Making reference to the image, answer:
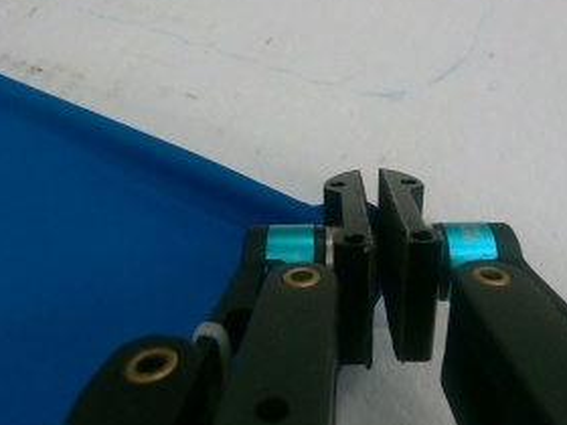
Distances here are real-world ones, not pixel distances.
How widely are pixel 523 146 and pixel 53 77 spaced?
0.607 ft

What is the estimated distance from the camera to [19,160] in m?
0.16

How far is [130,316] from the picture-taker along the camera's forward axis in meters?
0.12

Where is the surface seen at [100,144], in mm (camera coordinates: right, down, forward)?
(-63, -23, 158)

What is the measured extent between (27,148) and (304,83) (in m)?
0.10

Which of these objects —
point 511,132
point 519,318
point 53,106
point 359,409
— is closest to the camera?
point 519,318

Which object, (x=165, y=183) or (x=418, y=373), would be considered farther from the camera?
(x=165, y=183)

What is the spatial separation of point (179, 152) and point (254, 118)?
30 mm

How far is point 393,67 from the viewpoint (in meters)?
0.16

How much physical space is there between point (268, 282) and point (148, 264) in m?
0.07

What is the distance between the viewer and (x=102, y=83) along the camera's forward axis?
0.607ft

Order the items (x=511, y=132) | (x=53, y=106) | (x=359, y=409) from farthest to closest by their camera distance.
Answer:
1. (x=53, y=106)
2. (x=511, y=132)
3. (x=359, y=409)

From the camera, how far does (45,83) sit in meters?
0.19

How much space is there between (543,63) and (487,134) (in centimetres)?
4.0

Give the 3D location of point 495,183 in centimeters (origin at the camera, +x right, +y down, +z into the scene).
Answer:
(6.5, -0.9, 12.8)

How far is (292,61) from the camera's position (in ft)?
0.56

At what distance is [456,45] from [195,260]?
12.3 centimetres

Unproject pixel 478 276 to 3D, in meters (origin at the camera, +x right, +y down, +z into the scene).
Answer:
(0.032, 0.011, 0.070)

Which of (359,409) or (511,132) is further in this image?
(511,132)

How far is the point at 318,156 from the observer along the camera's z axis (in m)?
0.15

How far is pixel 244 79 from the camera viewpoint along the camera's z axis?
0.562ft

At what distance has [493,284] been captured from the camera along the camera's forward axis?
6.8 cm

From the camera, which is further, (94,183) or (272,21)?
(272,21)
